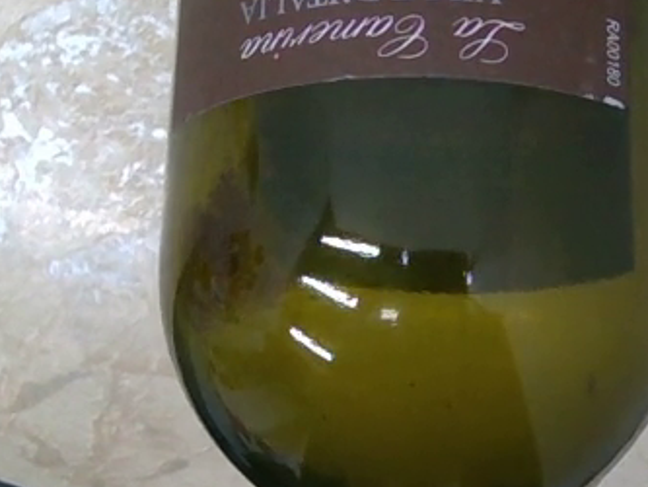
Camera-to-point x=491, y=63 range in centimeters? A rough figure will do. Reply in plain English.
Answer:
From the viewpoint of this photo, point x=491, y=63 is 9 centimetres away.
dist point x=288, y=57 to point x=491, y=63 in centimeters? A rough figure will do. Reply in plain English.
Answer:
The distance from point x=288, y=57 to point x=491, y=63 is 2 centimetres.
Which is nearer to the camera, would you say: point x=135, y=302 or point x=475, y=143? Reply in plain English.
Answer:
Depth-wise, of point x=135, y=302 and point x=475, y=143, the nearer is point x=475, y=143.
